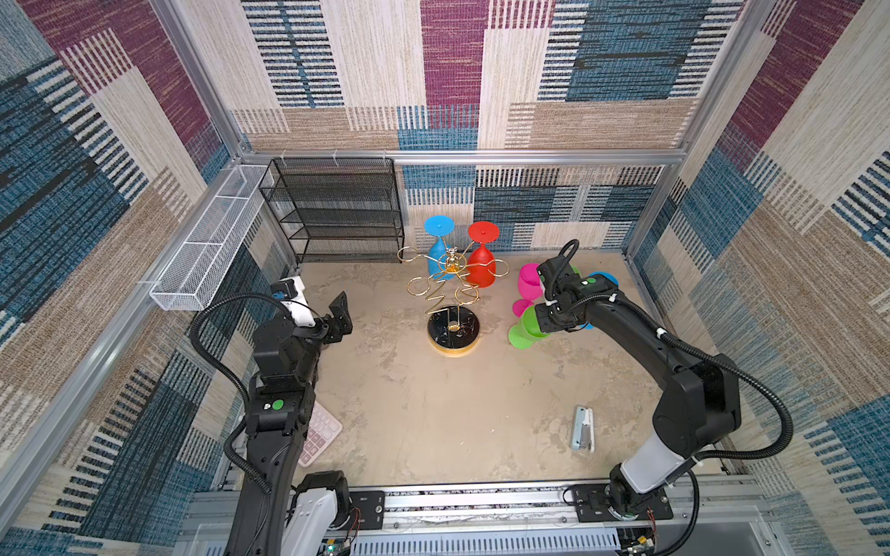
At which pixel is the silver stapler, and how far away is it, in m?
(584, 419), 0.846 m
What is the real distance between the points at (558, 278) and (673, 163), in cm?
60.2
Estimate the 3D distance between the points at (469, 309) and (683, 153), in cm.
71.6
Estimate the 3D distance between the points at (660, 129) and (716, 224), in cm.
29.1
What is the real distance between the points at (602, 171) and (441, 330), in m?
0.67
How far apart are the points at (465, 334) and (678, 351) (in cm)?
58.0
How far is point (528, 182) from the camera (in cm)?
106.5
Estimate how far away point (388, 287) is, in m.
1.15
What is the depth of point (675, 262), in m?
1.03
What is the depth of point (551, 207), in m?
1.14
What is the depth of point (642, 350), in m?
0.53
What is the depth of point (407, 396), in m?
0.92
